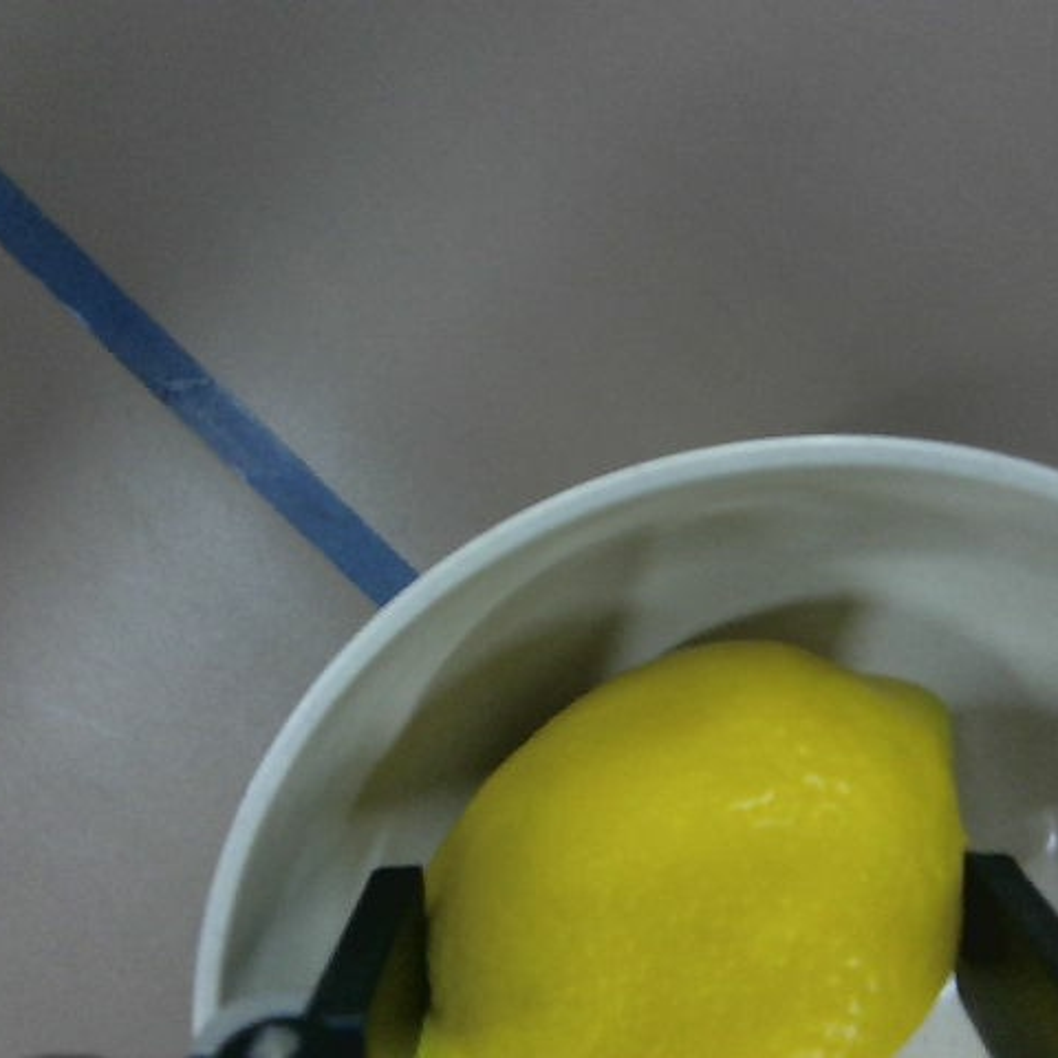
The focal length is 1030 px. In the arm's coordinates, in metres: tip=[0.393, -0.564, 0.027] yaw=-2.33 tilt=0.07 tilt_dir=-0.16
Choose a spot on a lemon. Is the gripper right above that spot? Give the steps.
Lemon: pixel (710, 869)
Spot straight below the gripper: (686, 898)
Error right in the image ≈ 0.003 m
Error up in the image ≈ 0.015 m
Image right, in the arm's axes = (cos(yaw), sin(yaw)) = (cos(-2.33), sin(-2.33)) = (-0.688, -0.725)
Image up, in the arm's axes = (-sin(yaw), cos(yaw)) = (0.725, -0.688)
Move = error right * image right + error up * image up = 0.003 * (-0.688, -0.725) + 0.015 * (0.725, -0.688) = (0.009, -0.012) m
New position = tip + move = (0.393, -0.564) + (0.009, -0.012) = (0.402, -0.576) m
Distance to move = sqrt(0.009^2 + (-0.012)^2) = 0.015 m
Lined up (within 0.02 m)? 0.015 < 0.02, so yes
